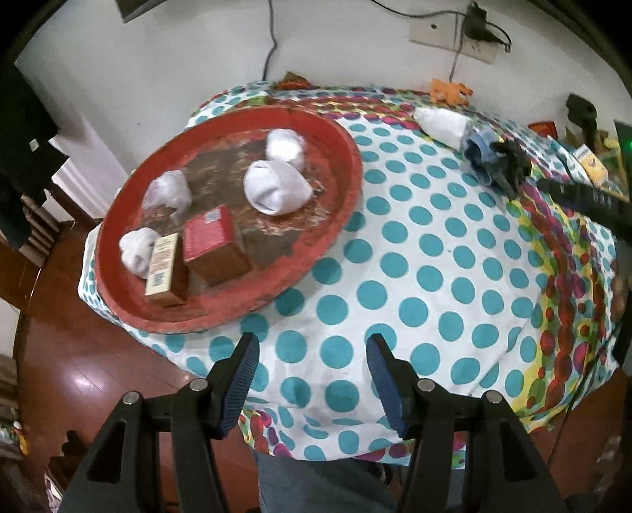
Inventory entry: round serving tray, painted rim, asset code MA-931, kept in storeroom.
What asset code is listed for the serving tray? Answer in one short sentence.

The asset code is MA-931.

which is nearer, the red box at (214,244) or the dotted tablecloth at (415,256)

The closer one is the red box.

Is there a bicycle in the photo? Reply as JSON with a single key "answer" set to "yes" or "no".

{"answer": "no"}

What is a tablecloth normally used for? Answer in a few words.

Covering and protecting a table

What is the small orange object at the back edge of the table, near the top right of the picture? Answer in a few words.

A small toy animal

